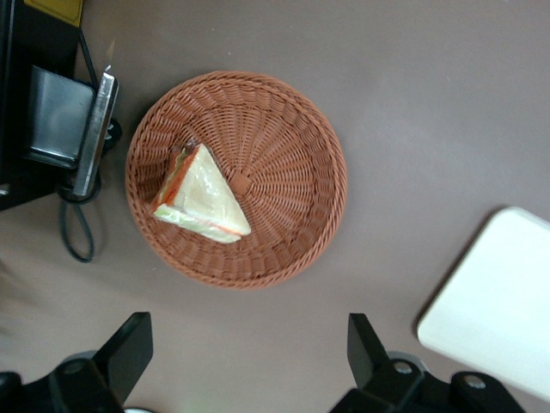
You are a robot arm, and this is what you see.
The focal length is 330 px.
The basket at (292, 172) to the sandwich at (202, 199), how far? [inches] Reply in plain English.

From the basket at (292, 172) to the sandwich at (202, 199) it is 5.4 inches.

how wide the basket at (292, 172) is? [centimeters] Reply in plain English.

The basket at (292, 172) is approximately 29.1 centimeters in width.

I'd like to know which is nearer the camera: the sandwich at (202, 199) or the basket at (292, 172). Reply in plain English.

Weighing the sandwich at (202, 199) against the basket at (292, 172) for camera distance, the nearer is the sandwich.

